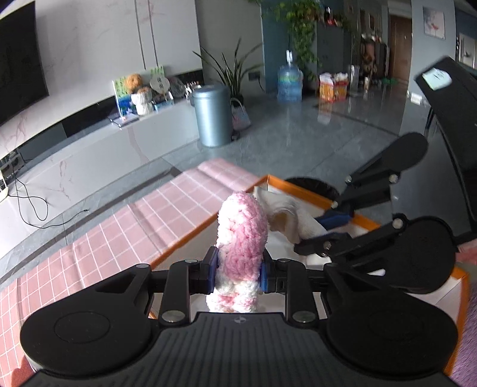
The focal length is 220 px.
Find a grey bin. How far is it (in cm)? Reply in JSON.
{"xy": [211, 101], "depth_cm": 127.7}
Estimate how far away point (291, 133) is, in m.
1.558
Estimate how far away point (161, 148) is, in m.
1.407
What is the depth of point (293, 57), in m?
2.039
